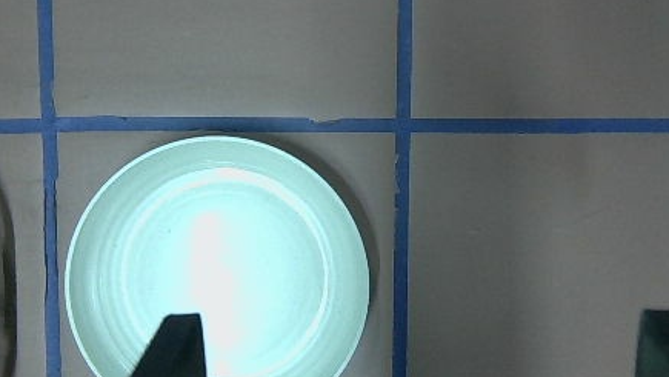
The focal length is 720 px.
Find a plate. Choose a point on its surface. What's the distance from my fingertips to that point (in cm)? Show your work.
Where the fingertips would meet: pixel (419, 335), depth ≈ 15.9 cm
Plate: pixel (217, 225), depth ≈ 48.3 cm
Forward = object depth - fingertip depth = 48.3 - 15.9 = 32.4 cm
Right of the fingertips ≈ -11.2 cm
Down from the fingertips ≈ 0.5 cm
Distance = √(forward² + right² + down²) = √(32.4² + (-11.2)² + 0.5²) = 34.3 cm
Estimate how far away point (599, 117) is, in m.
0.490
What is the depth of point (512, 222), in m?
0.494
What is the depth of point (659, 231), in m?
0.497
